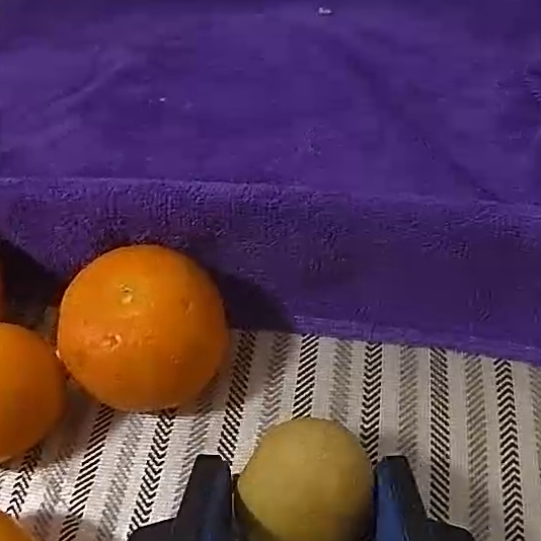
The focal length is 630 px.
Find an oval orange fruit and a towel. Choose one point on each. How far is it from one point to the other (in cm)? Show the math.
Oval orange fruit: pixel (139, 318), depth ≈ 12.7 cm
Towel: pixel (438, 145), depth ≈ 19.2 cm
Gap across the image ≈ 9.5 cm
Depth gap = 19.2 − 12.7 = 6.5 cm
Straight-line distance = √(gap across the image² + depth gap²) = √(9.5² + 6.5²) = 11.5 cm
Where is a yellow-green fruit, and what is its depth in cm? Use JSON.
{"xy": [308, 474], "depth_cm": 10.7}
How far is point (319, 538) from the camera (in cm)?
10.7
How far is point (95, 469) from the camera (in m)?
0.134
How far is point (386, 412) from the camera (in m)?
0.139
